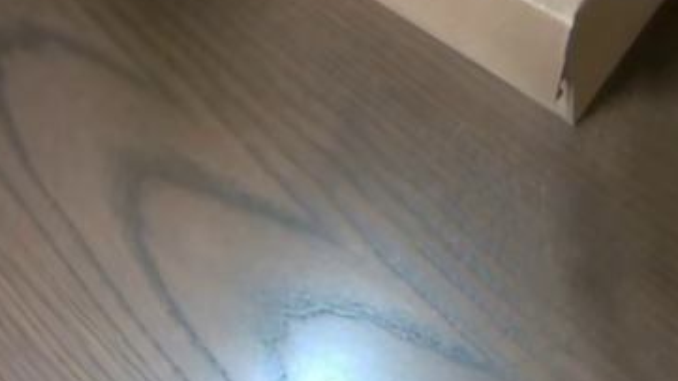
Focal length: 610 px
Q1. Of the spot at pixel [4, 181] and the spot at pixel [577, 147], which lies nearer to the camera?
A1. the spot at pixel [577, 147]

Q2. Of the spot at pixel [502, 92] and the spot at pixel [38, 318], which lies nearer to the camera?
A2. the spot at pixel [502, 92]

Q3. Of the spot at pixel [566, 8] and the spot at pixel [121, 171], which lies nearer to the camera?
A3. the spot at pixel [566, 8]

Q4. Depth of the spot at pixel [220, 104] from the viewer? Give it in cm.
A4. 27.4 cm

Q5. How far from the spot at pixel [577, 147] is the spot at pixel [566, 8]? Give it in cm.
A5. 10.5 cm

